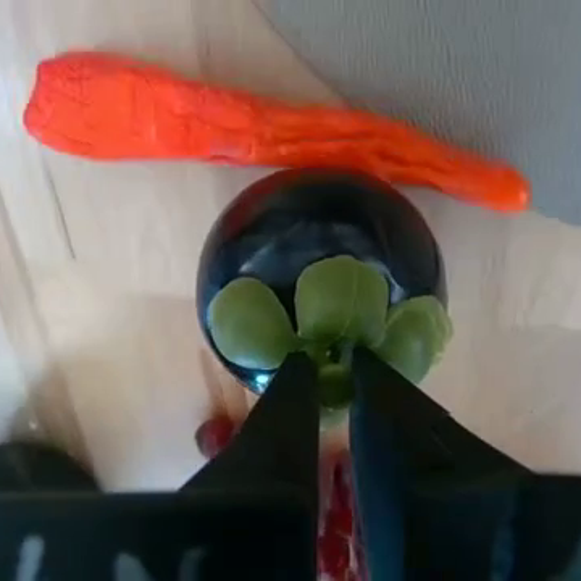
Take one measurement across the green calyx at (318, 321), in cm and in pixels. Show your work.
Actual size ≈ 4.7 cm
Opposite edges: (233, 281), (425, 373)
Apparent size = √((425 - 233)² + (373 - 281)²) = 213 px
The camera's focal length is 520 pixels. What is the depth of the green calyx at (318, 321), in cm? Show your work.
Distance from the camera = focal length · actual size / apparent size = 520 · 4.7 / 213 = 11.5 cm
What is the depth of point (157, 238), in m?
0.202
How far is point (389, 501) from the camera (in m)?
0.064
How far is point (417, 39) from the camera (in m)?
0.143
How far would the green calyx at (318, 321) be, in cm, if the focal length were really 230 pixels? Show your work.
Distance from the camera = focal length · actual size / apparent size = 230 · 4.7 / 213 = 5.1 cm
